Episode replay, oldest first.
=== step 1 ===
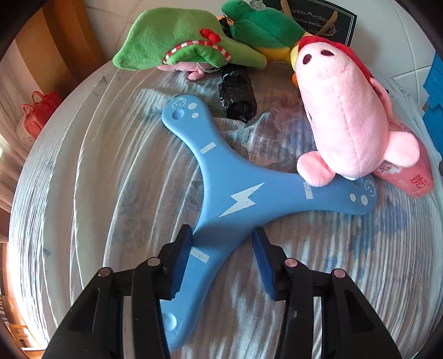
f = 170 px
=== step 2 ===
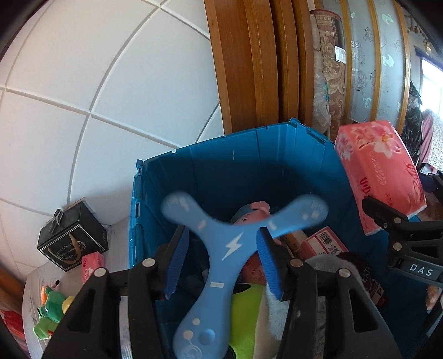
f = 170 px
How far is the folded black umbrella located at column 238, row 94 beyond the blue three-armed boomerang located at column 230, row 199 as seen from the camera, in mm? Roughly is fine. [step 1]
About 35 millimetres

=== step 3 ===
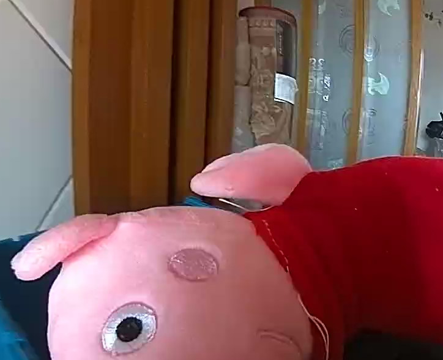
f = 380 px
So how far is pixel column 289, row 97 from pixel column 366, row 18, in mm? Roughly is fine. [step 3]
About 505 millimetres

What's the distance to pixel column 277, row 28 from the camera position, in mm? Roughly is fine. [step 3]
About 1237 millimetres

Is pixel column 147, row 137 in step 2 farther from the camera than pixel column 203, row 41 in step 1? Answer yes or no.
Yes

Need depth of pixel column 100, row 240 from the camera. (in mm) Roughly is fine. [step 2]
About 493 millimetres

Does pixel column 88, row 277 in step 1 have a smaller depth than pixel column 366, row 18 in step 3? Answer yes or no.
Yes

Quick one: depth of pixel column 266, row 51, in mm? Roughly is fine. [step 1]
About 175 millimetres

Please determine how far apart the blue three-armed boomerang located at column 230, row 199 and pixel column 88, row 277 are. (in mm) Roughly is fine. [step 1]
About 164 millimetres

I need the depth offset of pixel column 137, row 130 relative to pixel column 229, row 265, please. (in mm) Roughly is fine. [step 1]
About 63 millimetres

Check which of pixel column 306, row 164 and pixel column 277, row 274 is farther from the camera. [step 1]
Pixel column 306, row 164

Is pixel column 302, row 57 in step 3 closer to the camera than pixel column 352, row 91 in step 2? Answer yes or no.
No

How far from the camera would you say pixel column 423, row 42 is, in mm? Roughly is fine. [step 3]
About 1242 millimetres

